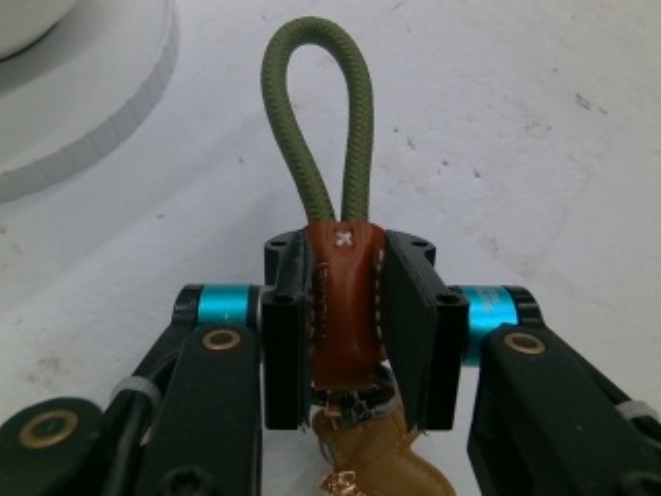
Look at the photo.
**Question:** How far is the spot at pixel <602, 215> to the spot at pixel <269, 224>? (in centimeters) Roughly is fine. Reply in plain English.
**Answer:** 14 cm

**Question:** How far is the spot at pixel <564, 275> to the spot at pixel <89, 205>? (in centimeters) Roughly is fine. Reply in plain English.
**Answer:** 18 cm

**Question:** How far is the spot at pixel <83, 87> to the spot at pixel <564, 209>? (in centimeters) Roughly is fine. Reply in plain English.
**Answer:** 20 cm

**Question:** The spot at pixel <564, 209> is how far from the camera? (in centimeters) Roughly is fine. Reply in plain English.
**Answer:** Estimated at 19 cm.

